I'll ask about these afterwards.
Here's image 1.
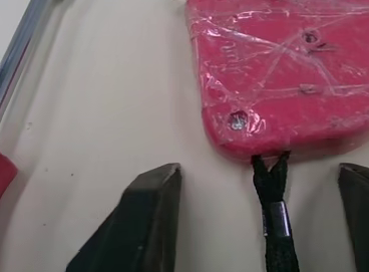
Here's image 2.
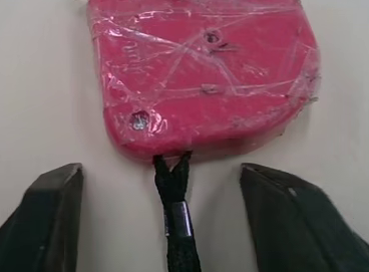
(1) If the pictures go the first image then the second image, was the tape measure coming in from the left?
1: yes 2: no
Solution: 2
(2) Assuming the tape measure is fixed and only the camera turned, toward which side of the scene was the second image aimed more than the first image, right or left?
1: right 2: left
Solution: 1
